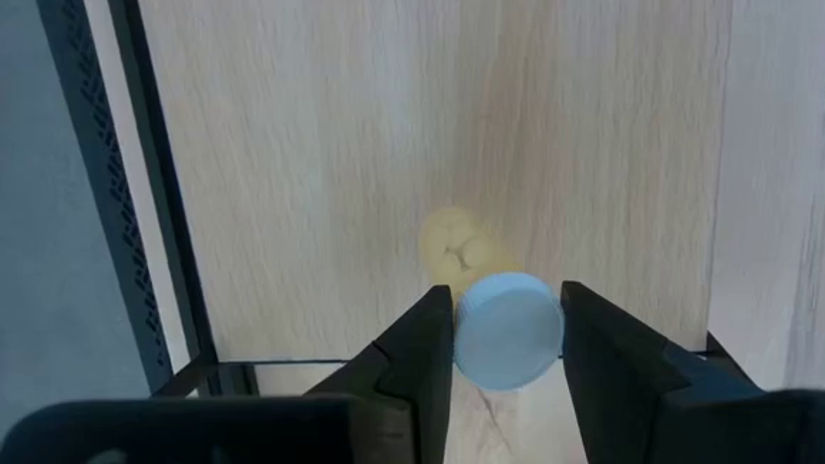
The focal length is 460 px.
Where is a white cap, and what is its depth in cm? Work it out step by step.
Position in the image: (509, 312)
Endpoints: (509, 272), (509, 389)
Span in pixels = 389 − 272 = 117 px
Actual span ≈ 2.6 cm
Depth = focal length × actual span / span in pixels = 460 × 2.6 / 117 = 10.2 cm
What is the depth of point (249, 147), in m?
0.17
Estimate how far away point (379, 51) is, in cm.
15.9
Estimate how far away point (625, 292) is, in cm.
17.2
